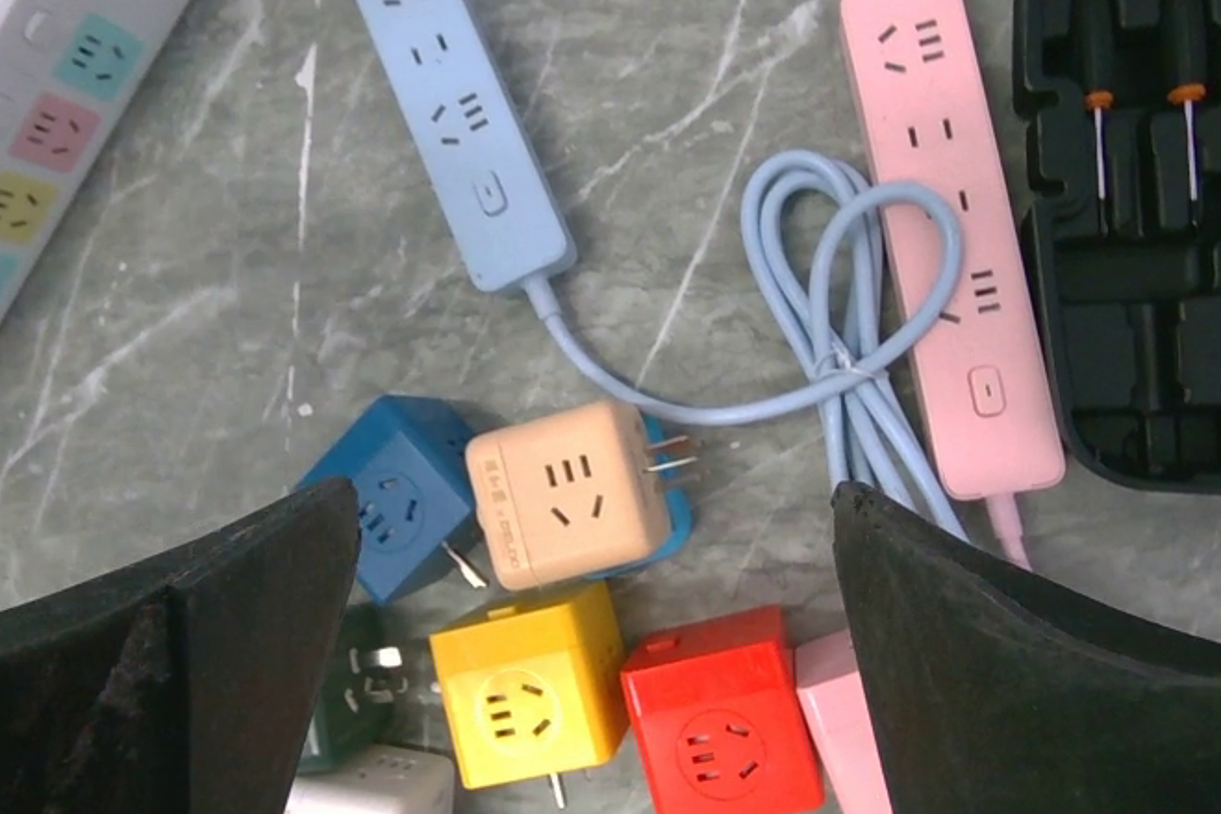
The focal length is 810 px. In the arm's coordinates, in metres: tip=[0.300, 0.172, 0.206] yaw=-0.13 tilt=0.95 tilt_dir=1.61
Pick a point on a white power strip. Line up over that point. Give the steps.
White power strip: pixel (54, 21)
Going straight down, the gripper lands at: (718, 466)
Offset right in the image ≈ -0.281 m
Offset up in the image ≈ 0.191 m
Image right, in the arm's axes = (cos(yaw), sin(yaw)) = (cos(-0.13), sin(-0.13)) = (0.992, -0.130)
Image up, in the arm's axes = (-sin(yaw), cos(yaw)) = (0.130, 0.992)
Move = offset right × image right + offset up × image up = -0.281 × (0.992, -0.130) + 0.191 × (0.130, 0.992) = (-0.254, 0.226) m
Goal = tip + move = (0.300, 0.172) + (-0.254, 0.226) = (0.046, 0.398) m
Length of the move = √((-0.254)² + 0.226²) = 0.340 m
Lined up already (within 0.02 m)? 0.340 ≥ 0.02, so no
